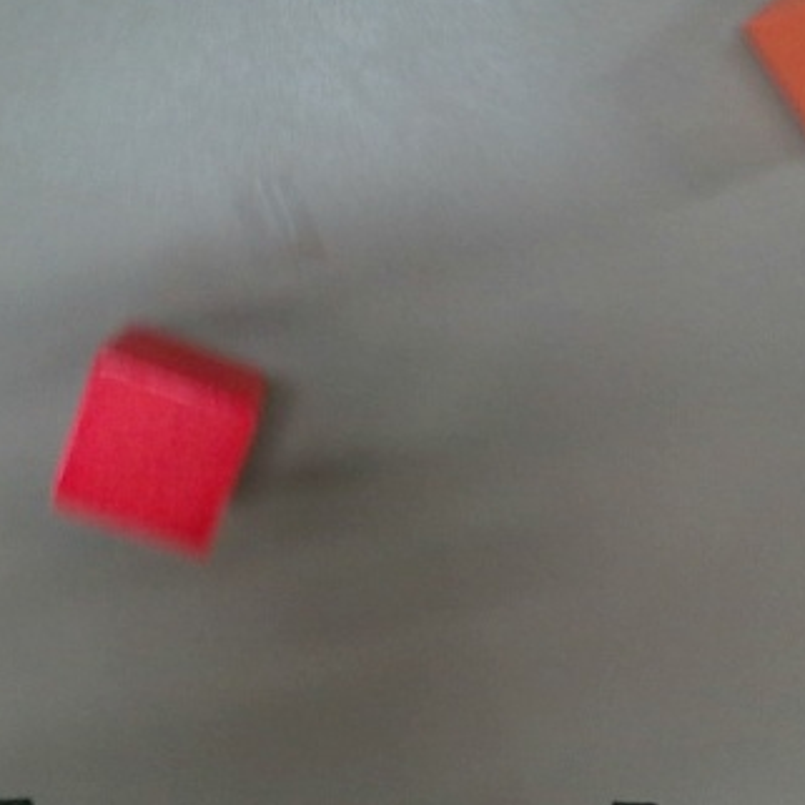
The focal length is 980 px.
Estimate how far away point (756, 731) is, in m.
0.387
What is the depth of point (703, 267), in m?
0.328
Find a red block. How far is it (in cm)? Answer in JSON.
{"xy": [159, 445], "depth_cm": 27.8}
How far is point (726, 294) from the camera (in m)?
0.332
